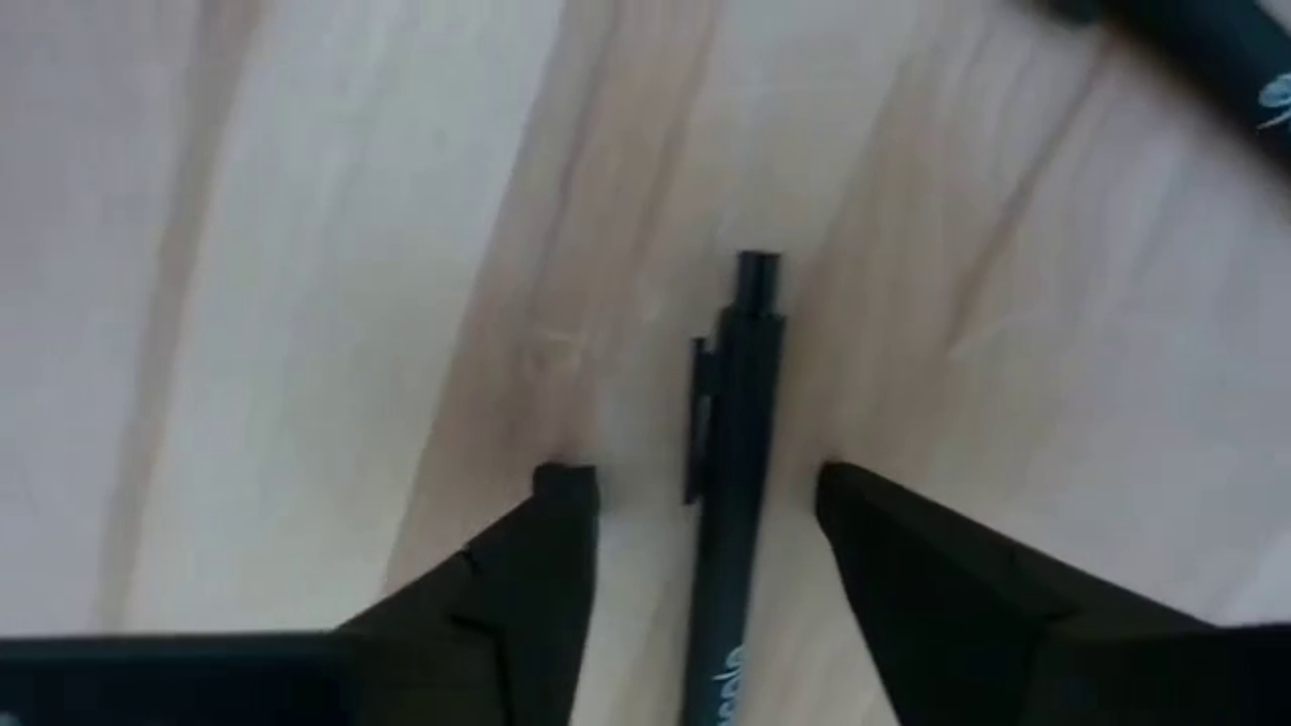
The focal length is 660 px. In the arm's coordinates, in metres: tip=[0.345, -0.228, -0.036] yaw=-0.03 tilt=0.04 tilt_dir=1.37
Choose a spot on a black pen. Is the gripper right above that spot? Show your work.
Black pen: at (731, 485)
Where the gripper would land: (711, 483)
Offset right in the picture ≈ 0.000 m
Offset up in the picture ≈ 0.016 m
Picture right, in the arm's axes = (cos(yaw), sin(yaw)) = (cos(-0.03), sin(-0.03)) = (1.000, -0.030)
Picture up, in the arm's axes = (-sin(yaw), cos(yaw)) = (0.030, 1.000)
Move = offset right × picture right + offset up × picture up = 0.000 × (1.000, -0.030) + 0.016 × (0.030, 1.000) = (0.000, 0.016) m
Target = tip + move = (0.345, -0.228) + (0.000, 0.016) = (0.345, -0.212) m
Length of the move = √(0.000² + 0.016²) = 0.016 m
Lined up (within 0.02 m)? 0.016 < 0.02, so yes
